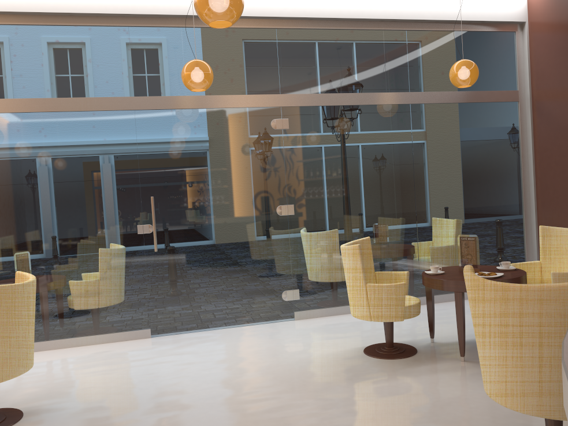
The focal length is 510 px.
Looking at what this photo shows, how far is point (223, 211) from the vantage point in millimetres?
5804

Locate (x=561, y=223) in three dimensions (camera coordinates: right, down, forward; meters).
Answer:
(3.40, 0.13, 6.28)

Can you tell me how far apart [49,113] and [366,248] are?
3.55 meters

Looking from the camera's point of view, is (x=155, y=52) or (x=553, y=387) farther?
(x=155, y=52)

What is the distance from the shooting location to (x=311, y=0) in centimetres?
592

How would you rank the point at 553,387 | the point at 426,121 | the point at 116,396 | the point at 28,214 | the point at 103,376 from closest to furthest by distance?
the point at 553,387 → the point at 116,396 → the point at 103,376 → the point at 28,214 → the point at 426,121

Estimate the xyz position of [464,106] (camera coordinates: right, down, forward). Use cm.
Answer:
(228, -135, 650)

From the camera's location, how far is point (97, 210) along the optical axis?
18.0ft

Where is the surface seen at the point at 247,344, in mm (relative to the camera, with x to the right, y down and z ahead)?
(-373, 1321, 5156)

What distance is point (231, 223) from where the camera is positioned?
5.83 m

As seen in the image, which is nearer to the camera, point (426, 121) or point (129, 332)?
point (129, 332)

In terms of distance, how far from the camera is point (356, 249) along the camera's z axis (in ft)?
14.2

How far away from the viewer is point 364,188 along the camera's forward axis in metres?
6.20

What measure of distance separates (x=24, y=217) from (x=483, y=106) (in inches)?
220

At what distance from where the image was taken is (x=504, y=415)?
10.6 ft

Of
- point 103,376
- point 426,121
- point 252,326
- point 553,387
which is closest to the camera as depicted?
point 553,387

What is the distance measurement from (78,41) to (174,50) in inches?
38.9

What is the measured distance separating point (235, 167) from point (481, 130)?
10.5 ft

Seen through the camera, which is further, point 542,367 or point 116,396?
point 116,396

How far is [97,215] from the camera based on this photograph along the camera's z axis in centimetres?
549

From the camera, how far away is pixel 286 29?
5.94 metres

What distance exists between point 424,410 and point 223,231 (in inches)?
123

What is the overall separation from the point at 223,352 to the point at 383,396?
1813 millimetres
